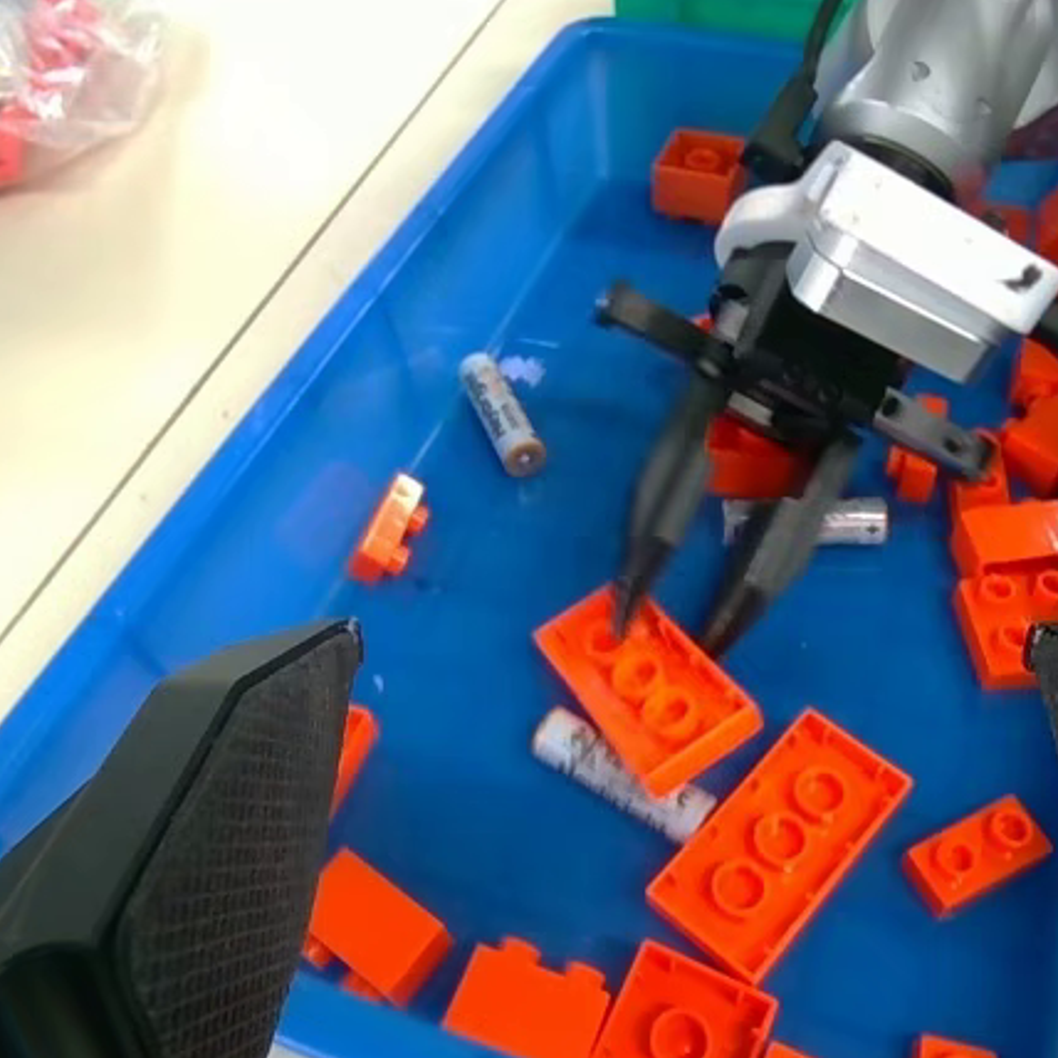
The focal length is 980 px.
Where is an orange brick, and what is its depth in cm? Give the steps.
Pixel: (648, 683)
Edge pixels: (593, 723), (693, 646)
Span in pixels = √((693 − 593)² + (723 − 646)²) = 126 px
Physical span ≈ 3.2 cm
Depth = focal length × physical span ÷ span in pixels = 980 × 3.2 ÷ 126 = 24.9 cm
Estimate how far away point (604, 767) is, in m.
0.24
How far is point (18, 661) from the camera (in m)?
0.28
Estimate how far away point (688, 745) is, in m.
0.23
